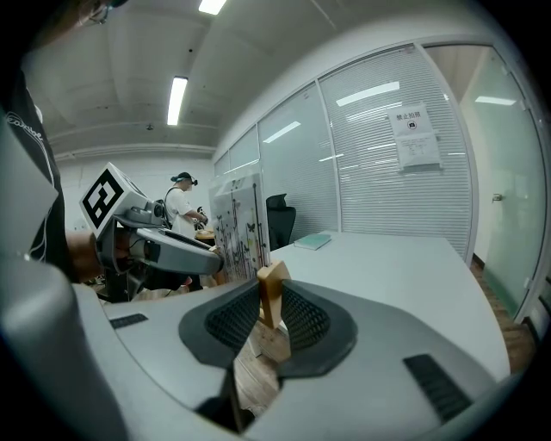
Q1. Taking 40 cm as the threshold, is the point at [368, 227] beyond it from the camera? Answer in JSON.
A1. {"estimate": true}

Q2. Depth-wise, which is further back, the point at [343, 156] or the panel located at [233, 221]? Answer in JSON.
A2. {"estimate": "point at [343, 156]"}

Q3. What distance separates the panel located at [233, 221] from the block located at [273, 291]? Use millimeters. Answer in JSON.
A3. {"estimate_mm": 72}

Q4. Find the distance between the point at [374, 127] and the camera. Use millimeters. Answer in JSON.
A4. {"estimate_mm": 792}

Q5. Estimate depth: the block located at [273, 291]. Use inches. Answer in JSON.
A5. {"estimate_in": 4.2}

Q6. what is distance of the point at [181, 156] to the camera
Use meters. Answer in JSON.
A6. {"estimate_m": 3.079}

